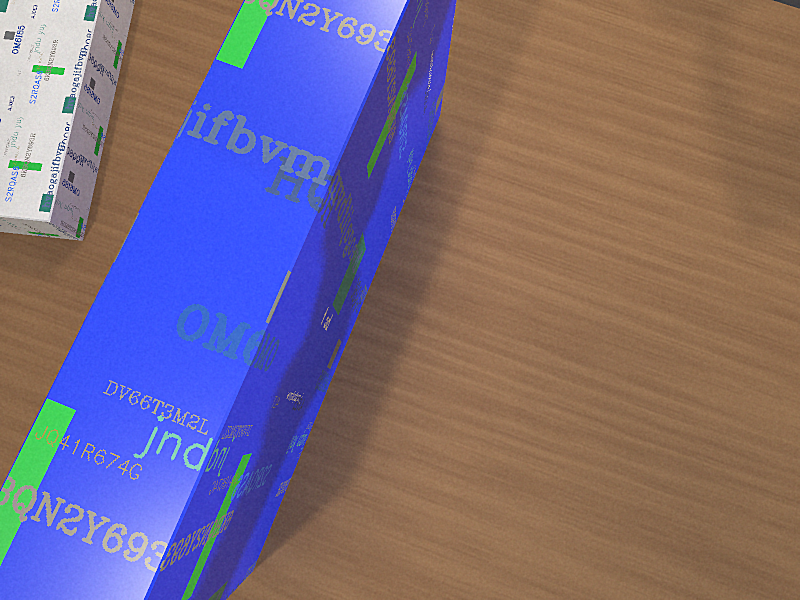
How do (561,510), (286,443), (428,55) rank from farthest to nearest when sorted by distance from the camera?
(561,510) > (286,443) > (428,55)

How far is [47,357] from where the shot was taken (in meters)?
0.376

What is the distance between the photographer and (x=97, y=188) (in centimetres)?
39.8

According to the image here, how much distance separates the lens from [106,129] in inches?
15.91

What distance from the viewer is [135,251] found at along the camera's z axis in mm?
185

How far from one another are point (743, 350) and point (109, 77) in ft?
1.457

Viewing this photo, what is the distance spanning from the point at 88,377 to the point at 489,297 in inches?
10.07

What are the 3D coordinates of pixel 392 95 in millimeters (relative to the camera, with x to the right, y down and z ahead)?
(-3, -79, 233)

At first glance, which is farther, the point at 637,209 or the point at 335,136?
the point at 637,209

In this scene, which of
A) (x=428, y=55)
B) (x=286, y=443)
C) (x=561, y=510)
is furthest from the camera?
(x=561, y=510)

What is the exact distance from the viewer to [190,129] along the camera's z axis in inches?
7.61

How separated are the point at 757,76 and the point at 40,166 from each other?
466mm

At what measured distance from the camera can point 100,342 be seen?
18.0cm

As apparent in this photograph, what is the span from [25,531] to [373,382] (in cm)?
22.3

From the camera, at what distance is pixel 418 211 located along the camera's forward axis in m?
0.396

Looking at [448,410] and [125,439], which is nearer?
[125,439]

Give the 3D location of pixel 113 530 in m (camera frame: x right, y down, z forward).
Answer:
(-0.080, 0.064, 0.170)

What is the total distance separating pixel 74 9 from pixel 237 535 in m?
0.333

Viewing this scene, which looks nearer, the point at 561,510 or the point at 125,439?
the point at 125,439

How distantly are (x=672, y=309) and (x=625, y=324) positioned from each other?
0.105ft

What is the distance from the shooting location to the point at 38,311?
1.253ft

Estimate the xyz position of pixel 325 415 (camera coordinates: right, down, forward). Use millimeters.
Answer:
(-45, 70, 371)

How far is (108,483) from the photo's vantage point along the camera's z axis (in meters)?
0.172
